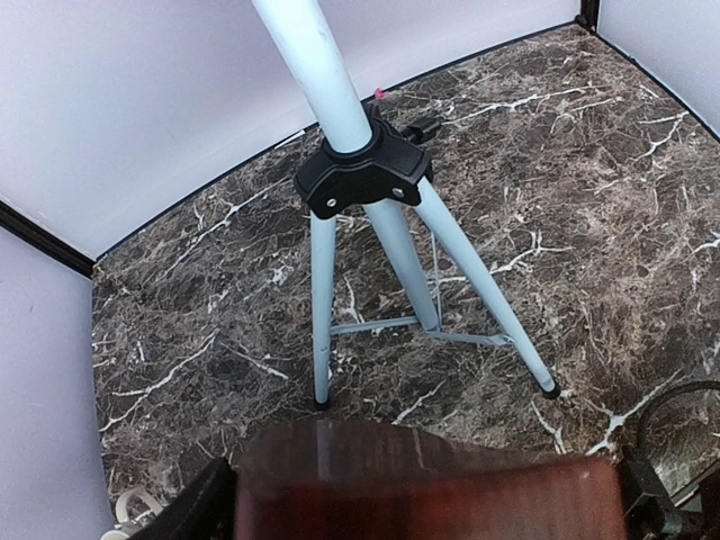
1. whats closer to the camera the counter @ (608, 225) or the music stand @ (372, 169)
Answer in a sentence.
Between the counter @ (608, 225) and the music stand @ (372, 169), the lens is nearest to the music stand.
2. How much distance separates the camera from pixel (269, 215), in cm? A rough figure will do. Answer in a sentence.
Seen from the camera, pixel (269, 215) lies at a depth of 57 centimetres.
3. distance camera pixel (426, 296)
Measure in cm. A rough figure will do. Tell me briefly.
The distance from the camera to pixel (426, 296) is 31 centimetres.
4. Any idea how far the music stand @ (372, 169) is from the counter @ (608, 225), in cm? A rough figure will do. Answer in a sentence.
Measured in 3D, the distance from the music stand @ (372, 169) to the counter @ (608, 225) is 40 centimetres.
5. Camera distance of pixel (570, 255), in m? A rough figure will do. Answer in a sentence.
From the viewpoint of this photo, pixel (570, 255) is 0.41 metres away.
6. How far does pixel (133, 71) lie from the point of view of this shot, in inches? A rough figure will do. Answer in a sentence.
In this image, the depth of pixel (133, 71) is roughly 18 inches.
